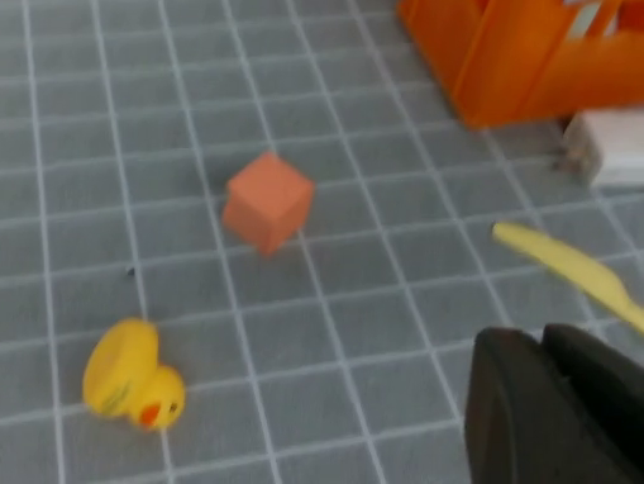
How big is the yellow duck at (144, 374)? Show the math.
Actual size ≈ 4.9 cm
Opposite edges: (90, 357), (184, 387)
Size in the image = √((184 - 90)² + (387 - 357)²) = 99 px
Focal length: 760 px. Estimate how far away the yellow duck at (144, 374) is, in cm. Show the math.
Distance from the camera = focal length · actual size / size in the image = 760 · 4.9 / 99 = 37.6 cm
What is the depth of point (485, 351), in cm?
10.6
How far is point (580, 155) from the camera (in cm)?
52.2
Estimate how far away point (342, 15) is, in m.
0.621
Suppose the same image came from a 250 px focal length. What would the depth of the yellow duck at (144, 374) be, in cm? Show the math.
Distance from the camera = focal length · actual size / size in the image = 250 · 4.9 / 99 = 12.4 cm
